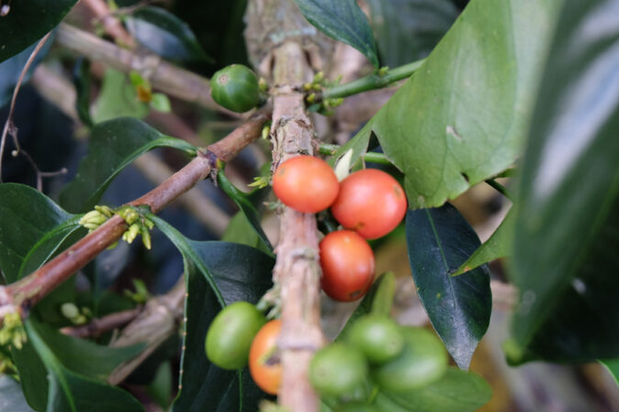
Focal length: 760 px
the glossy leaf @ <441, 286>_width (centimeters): 2
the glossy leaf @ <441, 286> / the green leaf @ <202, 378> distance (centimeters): 7
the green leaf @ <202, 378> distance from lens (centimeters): 18
